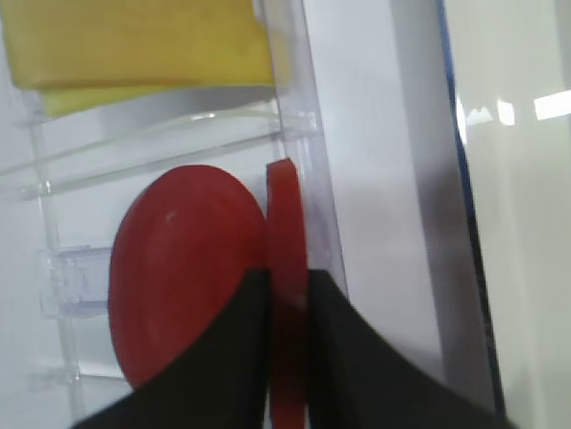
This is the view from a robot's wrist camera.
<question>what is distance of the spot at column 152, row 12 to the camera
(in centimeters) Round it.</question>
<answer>15</answer>
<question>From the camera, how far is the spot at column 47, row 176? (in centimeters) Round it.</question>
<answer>27</answer>
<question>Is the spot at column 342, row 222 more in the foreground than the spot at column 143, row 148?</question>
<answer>Yes</answer>
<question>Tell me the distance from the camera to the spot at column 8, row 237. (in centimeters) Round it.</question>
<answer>30</answer>
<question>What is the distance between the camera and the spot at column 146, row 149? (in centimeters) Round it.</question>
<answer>23</answer>
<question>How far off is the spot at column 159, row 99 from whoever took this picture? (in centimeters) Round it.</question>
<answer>22</answer>
